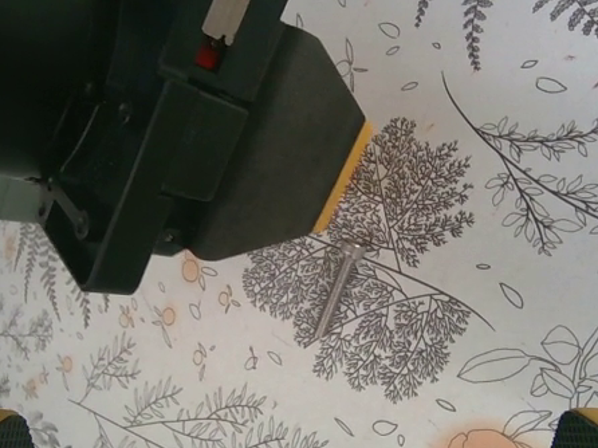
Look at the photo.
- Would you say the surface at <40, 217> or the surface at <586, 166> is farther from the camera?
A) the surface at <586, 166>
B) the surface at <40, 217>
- A
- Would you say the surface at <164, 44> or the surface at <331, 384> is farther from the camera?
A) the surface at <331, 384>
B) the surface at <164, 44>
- A
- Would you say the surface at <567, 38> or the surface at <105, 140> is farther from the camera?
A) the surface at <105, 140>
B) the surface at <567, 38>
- B
